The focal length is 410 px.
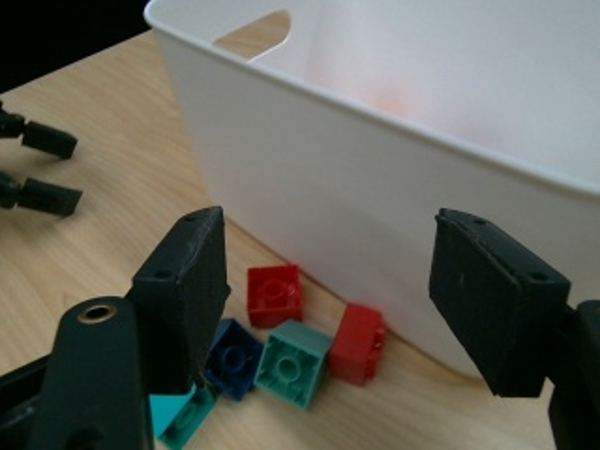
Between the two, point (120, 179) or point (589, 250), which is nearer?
point (589, 250)

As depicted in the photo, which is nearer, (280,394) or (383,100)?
(280,394)

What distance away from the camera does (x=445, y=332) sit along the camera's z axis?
0.196 metres

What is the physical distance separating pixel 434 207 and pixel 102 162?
32.3 cm

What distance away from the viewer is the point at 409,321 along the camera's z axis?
0.211 m

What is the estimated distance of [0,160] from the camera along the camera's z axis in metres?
0.380

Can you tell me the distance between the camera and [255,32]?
21.00 inches

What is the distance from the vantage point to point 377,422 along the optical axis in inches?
8.25

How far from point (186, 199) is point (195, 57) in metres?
0.158

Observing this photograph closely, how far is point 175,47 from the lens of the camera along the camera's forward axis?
7.83 inches

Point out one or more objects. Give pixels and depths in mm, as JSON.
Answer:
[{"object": "bin wall", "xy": [387, 177], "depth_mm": 153}]

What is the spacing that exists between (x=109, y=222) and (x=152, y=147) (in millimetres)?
96

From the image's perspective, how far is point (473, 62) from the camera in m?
0.283

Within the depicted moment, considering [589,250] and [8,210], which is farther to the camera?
[8,210]

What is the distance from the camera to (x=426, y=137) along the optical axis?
0.425 ft

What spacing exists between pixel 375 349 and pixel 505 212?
0.362 feet

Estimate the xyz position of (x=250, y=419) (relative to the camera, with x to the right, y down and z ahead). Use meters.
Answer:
(-0.026, 0.102, 0.214)

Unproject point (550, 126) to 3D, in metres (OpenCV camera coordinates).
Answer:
(0.166, -0.066, 0.271)
